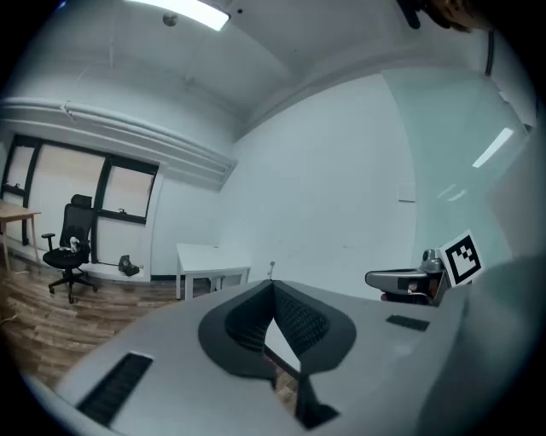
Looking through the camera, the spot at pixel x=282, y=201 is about 106.7 cm away.
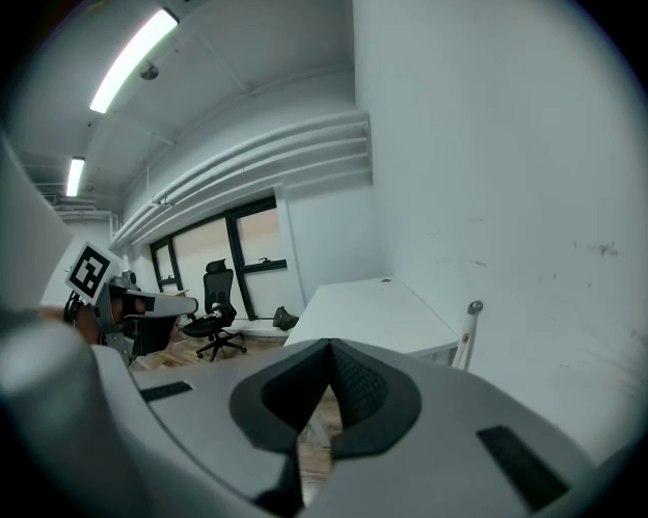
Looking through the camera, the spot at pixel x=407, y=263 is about 84.4 cm away.
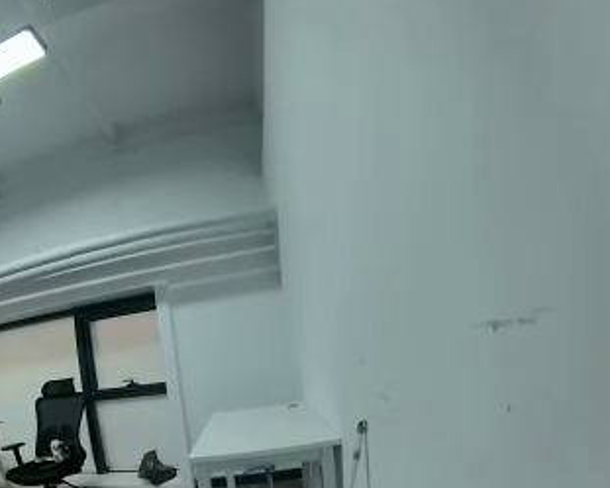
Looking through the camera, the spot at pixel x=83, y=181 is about 238.9 cm away.
